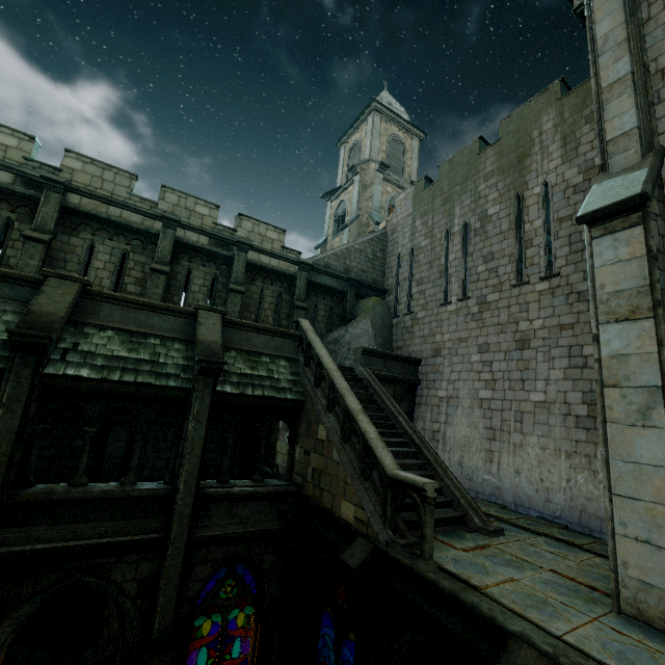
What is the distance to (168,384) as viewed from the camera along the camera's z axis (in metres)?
8.26

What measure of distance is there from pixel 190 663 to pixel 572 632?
47.8 ft

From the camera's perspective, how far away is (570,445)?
8.81 metres

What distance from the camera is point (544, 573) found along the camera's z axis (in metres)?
5.68

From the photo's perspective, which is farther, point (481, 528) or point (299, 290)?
point (299, 290)

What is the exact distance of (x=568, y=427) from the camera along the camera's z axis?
899cm

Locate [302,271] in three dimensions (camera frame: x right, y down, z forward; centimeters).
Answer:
(-138, -283, 1548)

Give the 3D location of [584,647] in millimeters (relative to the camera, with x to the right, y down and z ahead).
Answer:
(2894, 3621, 3818)

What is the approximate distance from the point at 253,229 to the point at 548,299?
11.6 m

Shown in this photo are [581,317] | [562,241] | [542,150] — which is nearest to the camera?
[581,317]

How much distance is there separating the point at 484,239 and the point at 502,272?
179 centimetres

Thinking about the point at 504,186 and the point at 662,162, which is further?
the point at 504,186

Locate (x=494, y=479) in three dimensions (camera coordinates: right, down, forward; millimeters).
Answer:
(4977, 4529, 10242)

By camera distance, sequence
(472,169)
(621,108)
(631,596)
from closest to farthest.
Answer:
1. (631,596)
2. (621,108)
3. (472,169)

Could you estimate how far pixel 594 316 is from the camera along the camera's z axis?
18.1 feet

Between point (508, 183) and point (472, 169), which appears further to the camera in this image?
point (472, 169)

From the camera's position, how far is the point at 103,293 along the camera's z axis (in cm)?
877

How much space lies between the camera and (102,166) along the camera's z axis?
11898 mm

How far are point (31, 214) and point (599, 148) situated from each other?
15.8 meters

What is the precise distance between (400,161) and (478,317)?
1974 centimetres

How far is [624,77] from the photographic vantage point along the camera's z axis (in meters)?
6.36

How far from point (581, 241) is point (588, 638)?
32.7 feet

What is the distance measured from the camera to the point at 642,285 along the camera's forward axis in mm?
5094
